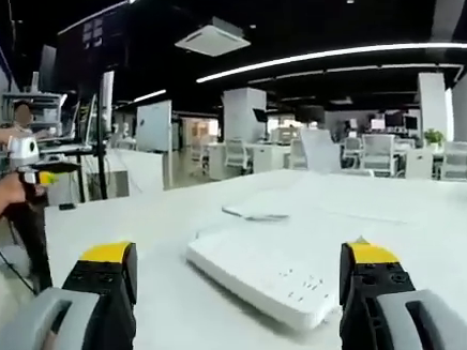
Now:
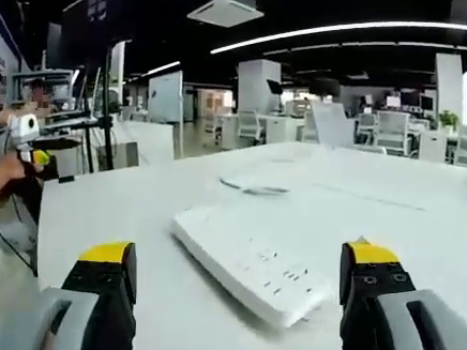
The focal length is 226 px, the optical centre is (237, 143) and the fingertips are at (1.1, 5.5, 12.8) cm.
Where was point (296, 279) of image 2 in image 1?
[314, 288]
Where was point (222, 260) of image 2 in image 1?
[246, 279]
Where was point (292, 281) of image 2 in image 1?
[311, 290]
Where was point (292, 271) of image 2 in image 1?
[309, 282]
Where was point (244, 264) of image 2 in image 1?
[267, 281]
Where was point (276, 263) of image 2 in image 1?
[294, 277]
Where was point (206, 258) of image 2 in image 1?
[229, 279]
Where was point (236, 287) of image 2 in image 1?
[262, 301]
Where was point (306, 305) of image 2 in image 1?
[326, 308]
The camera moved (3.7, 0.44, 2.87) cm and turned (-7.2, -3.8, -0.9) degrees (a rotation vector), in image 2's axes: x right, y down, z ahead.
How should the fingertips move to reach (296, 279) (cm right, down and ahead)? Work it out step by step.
Same point in image 1: (314, 288)
Lens distortion: too large to triangulate
Depth by eye ≈ 16.9 cm
Right of the camera ≈ 5.2 cm
Down from the camera ≈ 12.1 cm
From the fingertips = (right, down, depth) - fingertips = (5.2, 12.1, 16.9) - (1.1, 5.5, 12.8) = (4.1, 6.6, 4.1) cm
Between the fingers? no
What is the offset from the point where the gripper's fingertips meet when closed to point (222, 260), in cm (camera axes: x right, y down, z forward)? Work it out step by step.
Same point in image 1: (246, 279)
Lens distortion: too large to triangulate
Depth by eye ≈ 20.3 cm
Right of the camera ≈ -1.6 cm
Down from the camera ≈ 11.6 cm
From the fingertips = (right, down, depth) - fingertips = (-1.6, 11.6, 20.3) - (1.1, 5.5, 12.8) = (-2.7, 6.1, 7.5) cm
Between the fingers? no
